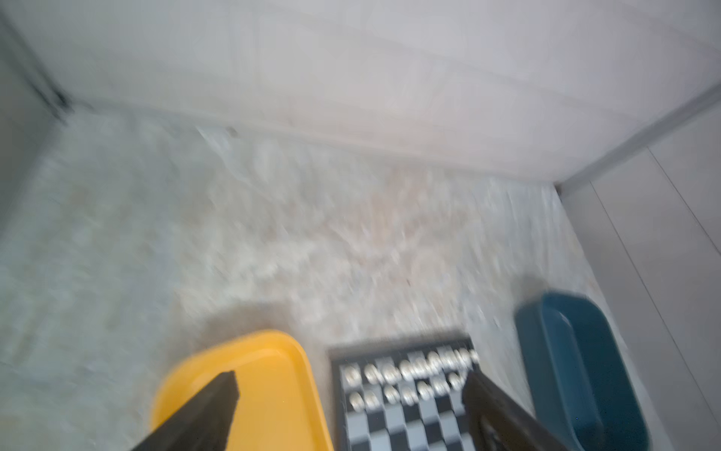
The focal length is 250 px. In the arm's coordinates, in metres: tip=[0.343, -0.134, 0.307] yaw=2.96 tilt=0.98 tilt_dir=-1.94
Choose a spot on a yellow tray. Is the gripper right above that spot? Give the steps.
Yellow tray: at (279, 420)
Going straight down, the gripper lands at: (285, 385)
Offset right in the picture ≈ -0.003 m
Offset up in the picture ≈ -0.038 m
Picture right, in the arm's axes = (cos(yaw), sin(yaw)) = (cos(2.96), sin(2.96)) = (-0.984, 0.181)
Picture up, in the arm's axes = (-sin(yaw), cos(yaw)) = (-0.181, -0.984)
Move = offset right × picture right + offset up × picture up = -0.003 × (-0.984, 0.181) + (-0.038) × (-0.181, -0.984) = (0.010, 0.037) m
Target = tip + move = (0.343, -0.134) + (0.010, 0.037) = (0.353, -0.097) m
Distance to move = √(0.010² + 0.037²) = 0.038 m
Lined up (within 0.02 m)? 0.038 ≥ 0.02, so no
